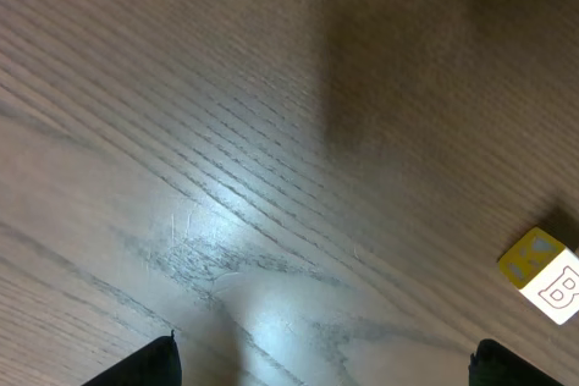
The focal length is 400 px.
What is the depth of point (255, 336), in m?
0.230
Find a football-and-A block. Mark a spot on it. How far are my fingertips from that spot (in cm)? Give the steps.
Where the fingertips would meet: pixel (322, 360), depth ≈ 9.5 cm
Football-and-A block: pixel (547, 273), depth ≈ 18.5 cm
Forward = object depth − fingertip depth = 18.5 − 9.5 = 9.0 cm
Right of the fingertips ≈ 10.5 cm
Down from the fingertips ≈ -0.9 cm
Straight-line distance = √(forward² + right² + down²) = √(9.0² + 10.5² + (-0.9)²) = 13.9 cm
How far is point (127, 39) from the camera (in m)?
0.180
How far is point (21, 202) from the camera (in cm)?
20.4
